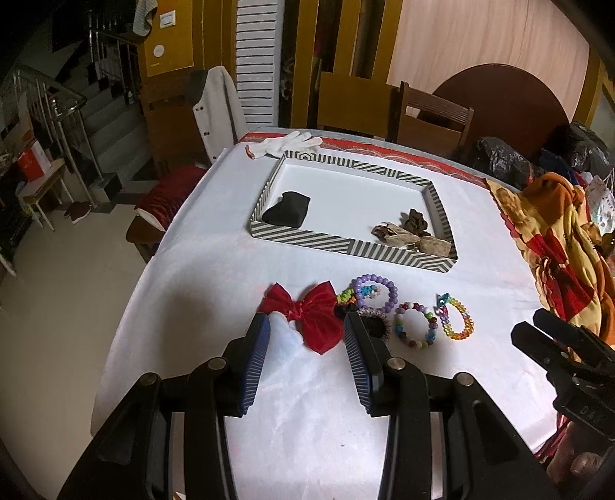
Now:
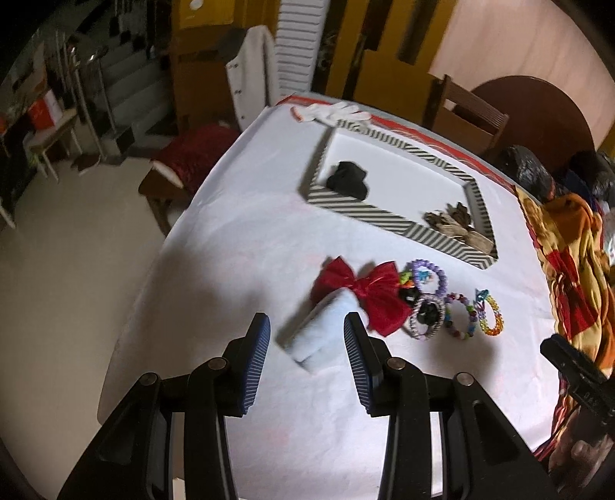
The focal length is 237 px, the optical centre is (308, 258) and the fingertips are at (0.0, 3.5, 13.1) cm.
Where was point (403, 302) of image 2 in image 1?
[338, 320]
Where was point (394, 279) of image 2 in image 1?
[331, 298]
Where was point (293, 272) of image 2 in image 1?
[238, 303]
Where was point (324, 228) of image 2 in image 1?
[269, 259]
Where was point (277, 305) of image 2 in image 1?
[226, 333]
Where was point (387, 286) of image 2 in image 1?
[322, 306]
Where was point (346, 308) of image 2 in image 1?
[280, 331]
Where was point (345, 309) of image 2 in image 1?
[279, 332]
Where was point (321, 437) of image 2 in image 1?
[271, 449]
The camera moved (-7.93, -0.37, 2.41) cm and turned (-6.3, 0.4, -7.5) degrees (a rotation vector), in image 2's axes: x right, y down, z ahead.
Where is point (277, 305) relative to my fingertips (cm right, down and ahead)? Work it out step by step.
Same point in image 1: (226, 333)
Lens distortion: too large to triangulate
Depth ≈ 25.0 cm
Right of the camera = (x − centre x) × depth ÷ focal length = (277 − 308) × 25.0 ÷ 237 = -3.3 cm
Down from the camera = (y − centre y) × depth ÷ focal length = (305 − 258) × 25.0 ÷ 237 = 5.0 cm
Offset = (right, down, depth) − fingertips = (-3.3, 5.0, 25.0) − (0.0, 3.5, 13.1) = (-3.3, 1.5, 11.9) cm
If I closed now, would that point be between the fingertips? no
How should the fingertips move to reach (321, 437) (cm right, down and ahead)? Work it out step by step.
Same point in image 1: (271, 449)
Lens distortion: too large to triangulate
Depth ≈ 18.7 cm
Right of the camera ≈ 1.3 cm
Down from the camera ≈ 18.0 cm
Offset = (right, down, depth) − fingertips = (1.3, 18.0, 18.7) − (0.0, 3.5, 13.1) = (1.3, 14.5, 5.6) cm
If I closed now, would that point be between the fingertips? no
